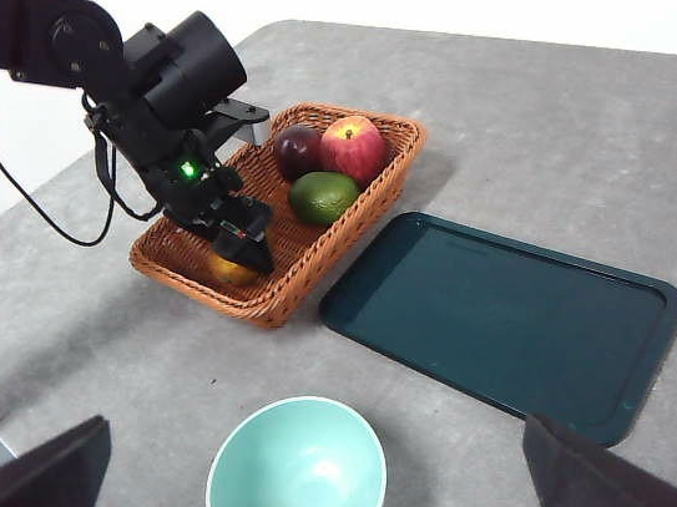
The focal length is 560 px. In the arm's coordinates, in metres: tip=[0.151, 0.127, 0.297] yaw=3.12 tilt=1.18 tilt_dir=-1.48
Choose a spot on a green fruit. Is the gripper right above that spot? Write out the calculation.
Green fruit: at (323, 197)
Spot straight below the gripper: below the image
Error right in the image ≈ -0.049 m
Error up in the image ≈ 0.393 m
Image right, in the arm's axes = (cos(yaw), sin(yaw)) = (cos(3.12), sin(3.12)) = (-1.000, 0.022)
Image up, in the arm's axes = (-sin(yaw), cos(yaw)) = (-0.022, -1.000)
Move = error right · image right + error up · image up = -0.049 · (-1.000, 0.022) + 0.393 · (-0.022, -1.000) = (0.040, -0.394) m
New position = tip + move = (0.151, 0.127) + (0.040, -0.394) = (0.191, -0.267) m
Length of the move = √(0.040² + (-0.394)²) = 0.396 m
Lined up (within 0.02 m)? 0.396 ≥ 0.02, so no
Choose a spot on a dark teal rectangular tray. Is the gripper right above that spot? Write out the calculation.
Dark teal rectangular tray: at (506, 322)
Spot straight below the gripper: below the image
Error right in the image ≈ 0.089 m
Error up in the image ≈ 0.251 m
Image right, in the arm's axes = (cos(yaw), sin(yaw)) = (cos(3.12), sin(3.12)) = (-1.000, 0.022)
Image up, in the arm's axes = (-sin(yaw), cos(yaw)) = (-0.022, -1.000)
Move = error right · image right + error up · image up = 0.089 · (-1.000, 0.022) + 0.251 · (-0.022, -1.000) = (-0.095, -0.249) m
New position = tip + move = (0.151, 0.127) + (-0.095, -0.249) = (0.056, -0.122) m
Length of the move = √((-0.095)² + (-0.249)²) = 0.267 m
Lined up (within 0.02 m)? 0.267 ≥ 0.02, so no
